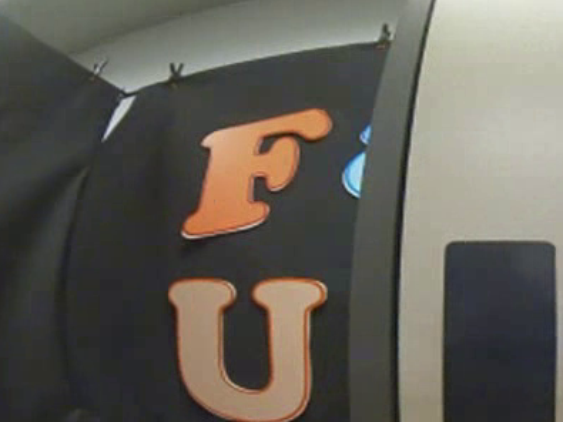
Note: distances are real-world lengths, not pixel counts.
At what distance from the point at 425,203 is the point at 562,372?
89mm

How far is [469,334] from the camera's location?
111 millimetres

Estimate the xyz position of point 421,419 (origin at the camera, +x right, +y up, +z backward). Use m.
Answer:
(0.043, -0.080, -0.132)

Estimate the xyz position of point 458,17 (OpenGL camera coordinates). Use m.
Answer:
(0.082, 0.125, -0.218)

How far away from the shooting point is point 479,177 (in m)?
0.163

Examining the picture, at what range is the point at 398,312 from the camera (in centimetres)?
15.3

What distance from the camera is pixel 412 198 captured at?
6.74 inches

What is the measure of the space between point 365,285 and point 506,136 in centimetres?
9.0

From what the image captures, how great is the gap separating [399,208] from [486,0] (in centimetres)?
16.0

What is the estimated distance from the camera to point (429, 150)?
17.9 cm

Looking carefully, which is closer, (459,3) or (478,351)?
(478,351)

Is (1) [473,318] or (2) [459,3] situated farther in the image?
(2) [459,3]

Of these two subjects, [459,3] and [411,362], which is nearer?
[411,362]

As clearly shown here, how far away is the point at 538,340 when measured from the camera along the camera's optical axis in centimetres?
10.1

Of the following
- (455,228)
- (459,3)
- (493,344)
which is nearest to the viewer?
(493,344)

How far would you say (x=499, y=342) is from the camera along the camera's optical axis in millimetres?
106

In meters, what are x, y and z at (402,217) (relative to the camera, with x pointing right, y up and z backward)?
(0.047, -0.003, -0.171)

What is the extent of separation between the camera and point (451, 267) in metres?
0.120

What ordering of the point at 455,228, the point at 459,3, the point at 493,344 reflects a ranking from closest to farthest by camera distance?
1. the point at 493,344
2. the point at 455,228
3. the point at 459,3

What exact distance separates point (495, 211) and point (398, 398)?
8.6 cm

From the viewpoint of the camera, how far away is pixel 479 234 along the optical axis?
0.500 ft

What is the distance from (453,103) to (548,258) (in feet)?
0.348

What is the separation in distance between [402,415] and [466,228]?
0.265ft
